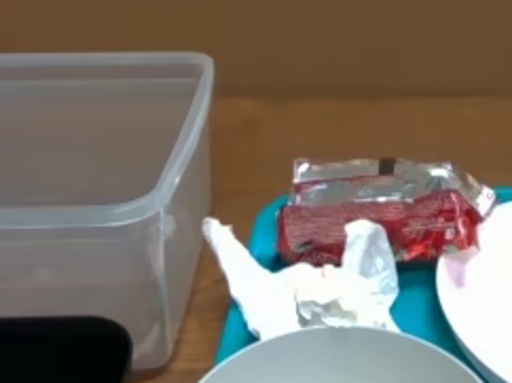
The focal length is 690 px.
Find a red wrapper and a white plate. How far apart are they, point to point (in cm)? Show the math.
Red wrapper: pixel (422, 197), depth ≈ 36.9 cm
White plate: pixel (506, 280), depth ≈ 37.5 cm
Gap across the image ≈ 6.5 cm
Depth gap = 37.5 − 36.9 = 0.6 cm
Distance = √(gap across the image² + depth gap²) = √(6.5² + 0.6²) = 6.5 cm
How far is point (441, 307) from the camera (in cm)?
33.3
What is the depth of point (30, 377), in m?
0.31
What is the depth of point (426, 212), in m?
0.36
